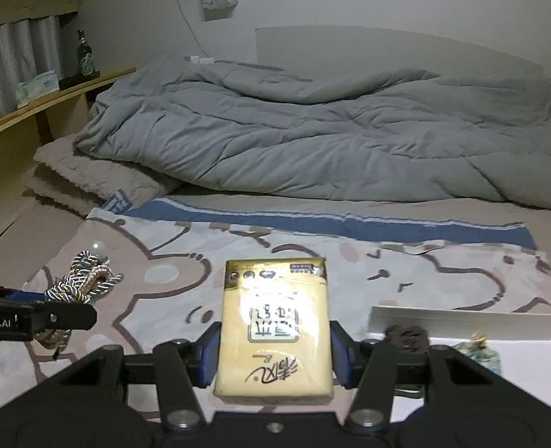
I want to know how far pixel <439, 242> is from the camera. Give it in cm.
approximately 49.7 cm
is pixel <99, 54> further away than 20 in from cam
yes
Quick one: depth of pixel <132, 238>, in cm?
approximately 57.6 cm
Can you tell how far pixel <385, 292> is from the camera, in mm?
approximately 428 mm
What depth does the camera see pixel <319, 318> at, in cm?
approximately 11.8 cm
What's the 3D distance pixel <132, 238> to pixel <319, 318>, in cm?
approximately 54.8 cm
